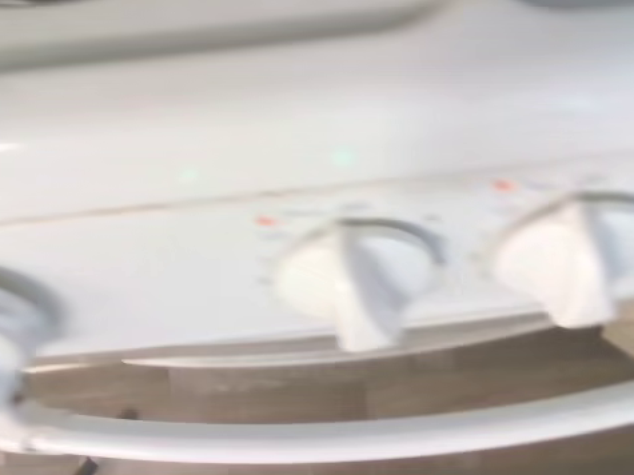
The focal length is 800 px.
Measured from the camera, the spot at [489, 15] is 0.207 metres away.
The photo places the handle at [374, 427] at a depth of 0.341 metres.
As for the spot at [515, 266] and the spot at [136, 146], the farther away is the spot at [515, 266].
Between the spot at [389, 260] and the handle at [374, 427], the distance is 0.121 metres.
